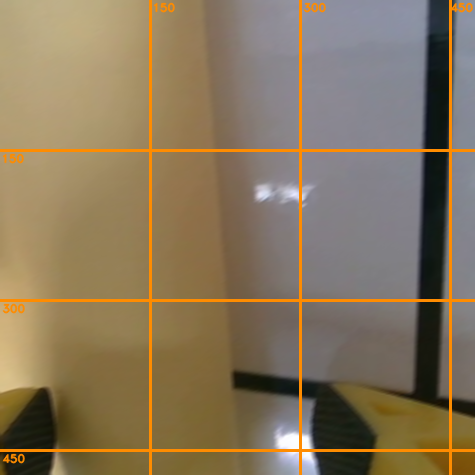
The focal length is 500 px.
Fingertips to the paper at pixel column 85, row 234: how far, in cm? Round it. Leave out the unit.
4

